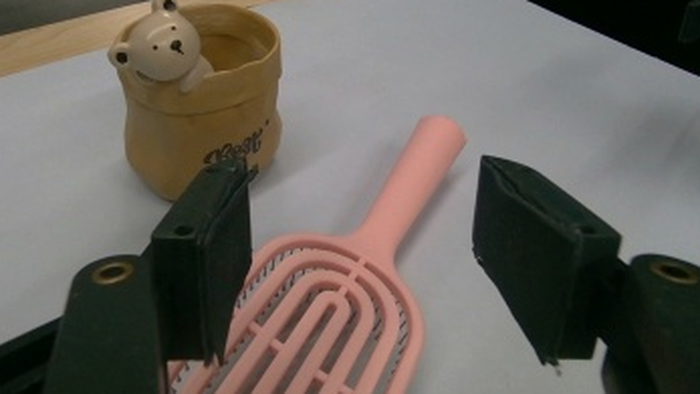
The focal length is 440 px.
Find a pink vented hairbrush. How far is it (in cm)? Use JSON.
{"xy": [325, 330], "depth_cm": 15.9}
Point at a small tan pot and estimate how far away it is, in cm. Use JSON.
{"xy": [198, 128], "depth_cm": 19.9}
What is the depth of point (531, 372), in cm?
18.8
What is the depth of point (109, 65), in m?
0.316
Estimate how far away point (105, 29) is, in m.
0.382
